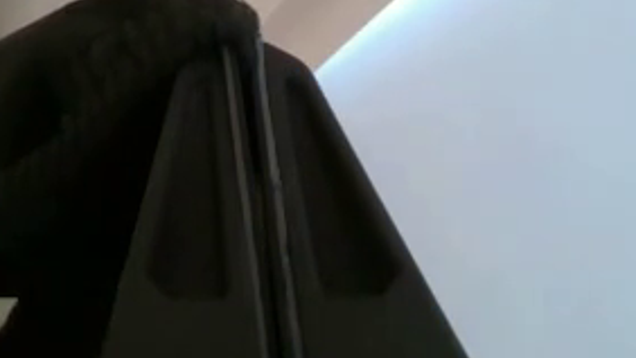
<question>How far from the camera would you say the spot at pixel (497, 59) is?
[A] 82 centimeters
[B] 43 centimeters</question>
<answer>A</answer>
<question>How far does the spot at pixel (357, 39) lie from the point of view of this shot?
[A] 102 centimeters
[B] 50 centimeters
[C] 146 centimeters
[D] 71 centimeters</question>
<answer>A</answer>
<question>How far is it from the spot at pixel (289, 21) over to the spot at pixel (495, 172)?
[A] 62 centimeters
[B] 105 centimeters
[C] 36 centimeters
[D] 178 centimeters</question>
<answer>C</answer>
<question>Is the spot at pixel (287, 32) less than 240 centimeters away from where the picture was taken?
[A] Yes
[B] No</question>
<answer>A</answer>
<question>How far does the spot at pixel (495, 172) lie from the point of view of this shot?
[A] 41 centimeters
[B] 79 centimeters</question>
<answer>B</answer>
